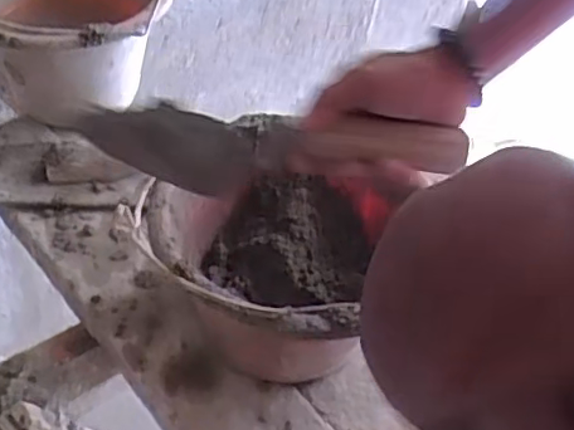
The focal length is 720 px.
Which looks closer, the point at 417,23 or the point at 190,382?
the point at 190,382

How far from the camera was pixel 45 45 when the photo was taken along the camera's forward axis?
75.2cm

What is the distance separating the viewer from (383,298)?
28.5 cm

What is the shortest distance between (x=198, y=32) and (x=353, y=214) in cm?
67.5

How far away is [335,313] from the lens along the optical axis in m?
0.537

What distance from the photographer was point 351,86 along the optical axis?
490 mm

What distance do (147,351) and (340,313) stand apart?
0.236 metres

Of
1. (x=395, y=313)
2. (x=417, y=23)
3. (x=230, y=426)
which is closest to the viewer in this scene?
(x=395, y=313)

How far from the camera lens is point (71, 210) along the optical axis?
79.2 centimetres

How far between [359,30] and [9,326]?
1021mm

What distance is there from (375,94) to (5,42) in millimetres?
458

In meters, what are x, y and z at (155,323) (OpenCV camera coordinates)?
(-0.131, 0.108, 0.706)

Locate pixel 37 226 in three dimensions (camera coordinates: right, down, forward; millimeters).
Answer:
(-279, 13, 781)

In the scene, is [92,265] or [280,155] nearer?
[280,155]

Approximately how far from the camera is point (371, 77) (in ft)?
1.614

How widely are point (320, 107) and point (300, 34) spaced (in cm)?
106.2

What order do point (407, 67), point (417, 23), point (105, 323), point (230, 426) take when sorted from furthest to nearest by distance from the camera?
point (417, 23), point (105, 323), point (230, 426), point (407, 67)

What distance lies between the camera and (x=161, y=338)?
0.695 meters

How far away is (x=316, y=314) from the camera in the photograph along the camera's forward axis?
0.534m

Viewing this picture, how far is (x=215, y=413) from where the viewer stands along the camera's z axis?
25.29 inches

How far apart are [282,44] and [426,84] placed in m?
1.029

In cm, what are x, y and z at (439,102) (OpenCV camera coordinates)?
(10.5, -7.8, 49.9)

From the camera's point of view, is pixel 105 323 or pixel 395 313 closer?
pixel 395 313
